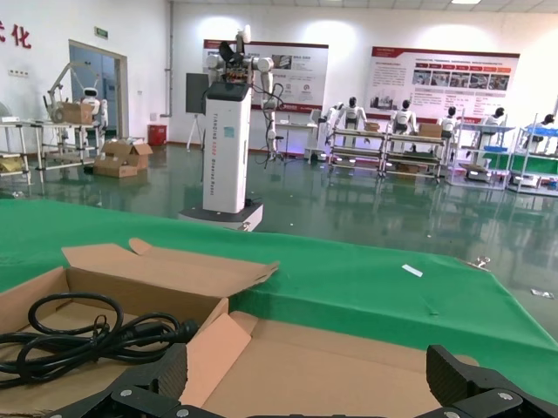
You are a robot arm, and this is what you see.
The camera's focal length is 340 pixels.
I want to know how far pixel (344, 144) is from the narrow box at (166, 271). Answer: 5.80 metres.
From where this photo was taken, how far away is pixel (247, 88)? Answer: 2.49 metres.
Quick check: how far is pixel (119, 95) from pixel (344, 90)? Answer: 4.08 metres.
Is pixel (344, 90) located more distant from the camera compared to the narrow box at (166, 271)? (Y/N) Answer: Y.
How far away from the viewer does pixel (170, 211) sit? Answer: 3.48 metres.
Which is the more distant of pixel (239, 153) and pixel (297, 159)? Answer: Pixel (297, 159).
